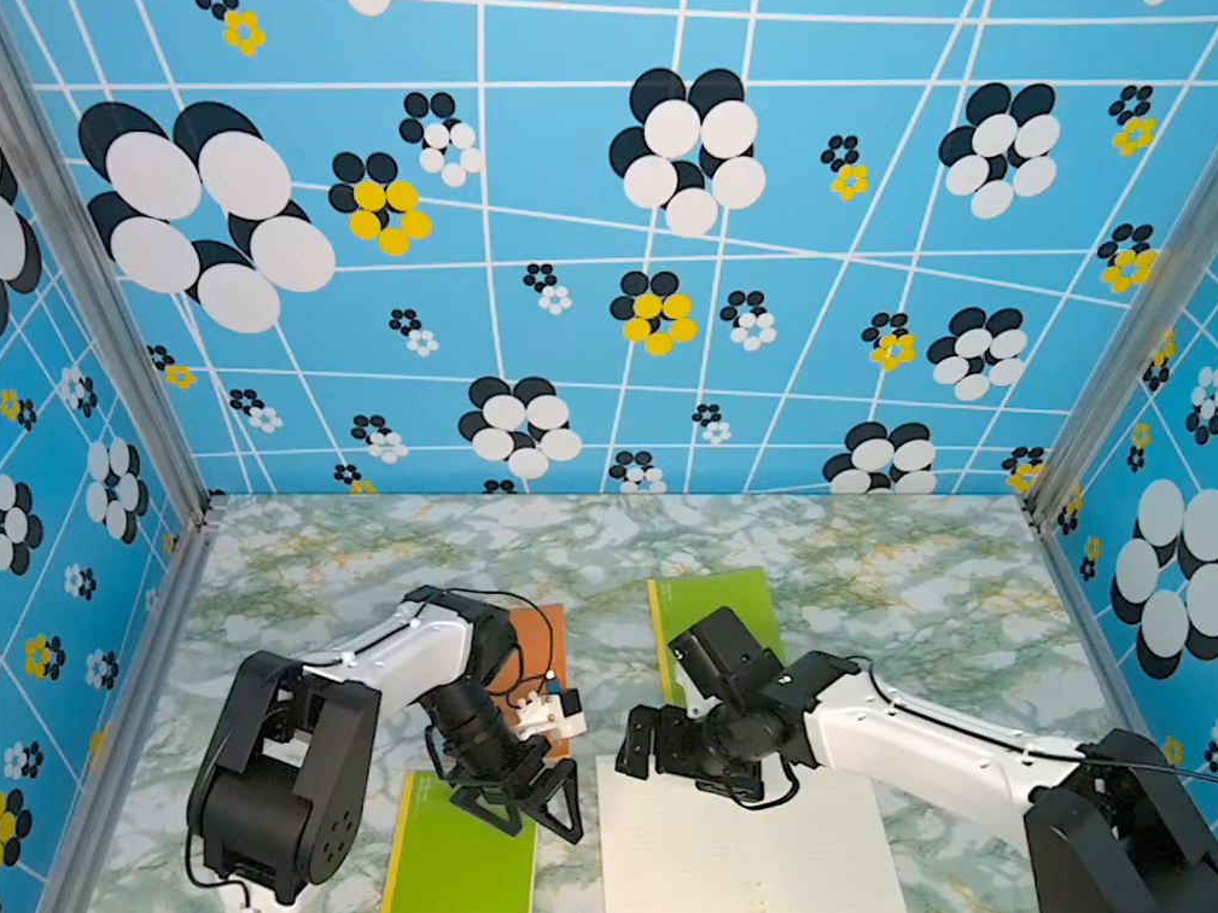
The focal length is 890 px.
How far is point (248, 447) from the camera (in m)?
1.20
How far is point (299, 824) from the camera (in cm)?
53.6
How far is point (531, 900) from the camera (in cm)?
87.5
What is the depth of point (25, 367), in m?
0.92
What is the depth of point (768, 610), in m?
1.10
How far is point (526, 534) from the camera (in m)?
1.20
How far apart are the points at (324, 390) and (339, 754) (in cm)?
71.2
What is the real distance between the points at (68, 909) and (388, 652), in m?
0.54
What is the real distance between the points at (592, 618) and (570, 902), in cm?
35.5
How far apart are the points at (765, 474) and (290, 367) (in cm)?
64.7
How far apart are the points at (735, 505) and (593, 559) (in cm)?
22.6
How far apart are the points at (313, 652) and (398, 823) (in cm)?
25.3
